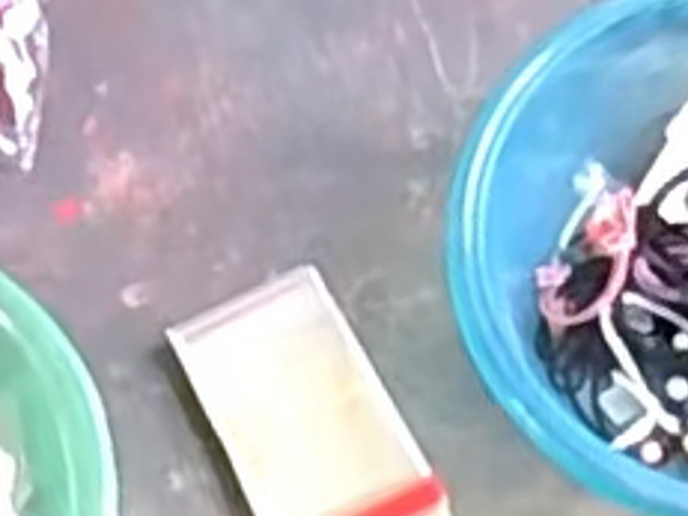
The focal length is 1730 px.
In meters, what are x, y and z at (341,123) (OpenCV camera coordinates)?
(-0.001, -0.057, 0.742)

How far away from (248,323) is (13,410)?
9.8cm

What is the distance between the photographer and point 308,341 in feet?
2.243

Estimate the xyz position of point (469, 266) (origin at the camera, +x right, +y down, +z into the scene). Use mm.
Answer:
(45, 3, 622)

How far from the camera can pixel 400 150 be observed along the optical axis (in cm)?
73.3

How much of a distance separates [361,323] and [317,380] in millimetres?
33

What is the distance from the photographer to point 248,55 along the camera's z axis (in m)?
0.764

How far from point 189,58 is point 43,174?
0.083 m

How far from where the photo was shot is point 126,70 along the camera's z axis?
763 millimetres

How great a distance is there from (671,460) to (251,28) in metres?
0.271

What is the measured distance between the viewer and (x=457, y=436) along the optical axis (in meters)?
0.668

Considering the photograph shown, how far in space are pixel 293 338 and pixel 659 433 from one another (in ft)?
0.483

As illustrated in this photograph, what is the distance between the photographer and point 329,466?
66.0 cm

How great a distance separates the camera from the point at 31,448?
0.642 metres

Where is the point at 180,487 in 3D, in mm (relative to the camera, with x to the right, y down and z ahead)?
(-63, 88, 672)

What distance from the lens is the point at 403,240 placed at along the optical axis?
0.712 m

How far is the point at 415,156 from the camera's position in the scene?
0.730 metres

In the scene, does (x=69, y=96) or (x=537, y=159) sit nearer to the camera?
(x=537, y=159)

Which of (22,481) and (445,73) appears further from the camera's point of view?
(445,73)

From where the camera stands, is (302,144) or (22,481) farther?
(302,144)

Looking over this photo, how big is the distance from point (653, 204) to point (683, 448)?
0.316ft
